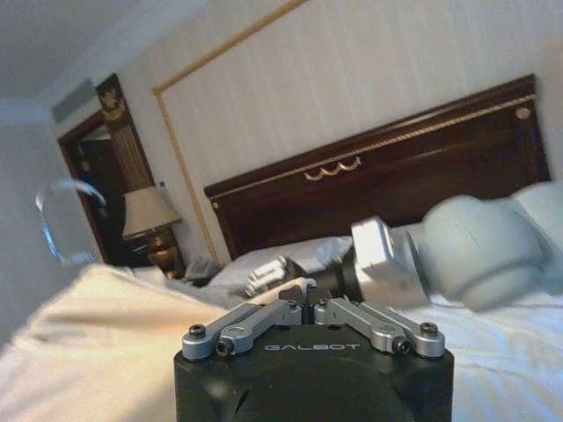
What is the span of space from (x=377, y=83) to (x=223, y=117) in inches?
41.08

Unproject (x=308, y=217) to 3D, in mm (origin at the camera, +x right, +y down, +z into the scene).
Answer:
(158, 8, 2142)

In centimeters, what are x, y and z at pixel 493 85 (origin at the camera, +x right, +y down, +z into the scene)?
(94.6, -58.6, 153.8)

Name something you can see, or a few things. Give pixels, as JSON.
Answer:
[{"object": "clothes", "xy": [97, 351]}]

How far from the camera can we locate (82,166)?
346.6 cm

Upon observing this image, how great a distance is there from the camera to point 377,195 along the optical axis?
6.196ft

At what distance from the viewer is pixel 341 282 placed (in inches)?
13.33

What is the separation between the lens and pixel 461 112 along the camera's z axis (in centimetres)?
157.5

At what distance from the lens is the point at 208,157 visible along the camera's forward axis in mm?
2484

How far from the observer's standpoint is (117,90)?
274.0 centimetres

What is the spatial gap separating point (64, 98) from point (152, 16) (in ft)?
4.50

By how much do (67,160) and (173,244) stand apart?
1.63 meters

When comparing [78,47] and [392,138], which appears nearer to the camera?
[392,138]

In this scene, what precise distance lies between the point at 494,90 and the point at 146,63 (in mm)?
2270

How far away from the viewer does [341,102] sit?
1900 mm

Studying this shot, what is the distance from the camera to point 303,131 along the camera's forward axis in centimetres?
206.0

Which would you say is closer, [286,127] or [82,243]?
[286,127]

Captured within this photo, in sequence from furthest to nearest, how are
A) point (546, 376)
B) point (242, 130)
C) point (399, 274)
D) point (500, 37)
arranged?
point (242, 130), point (500, 37), point (546, 376), point (399, 274)
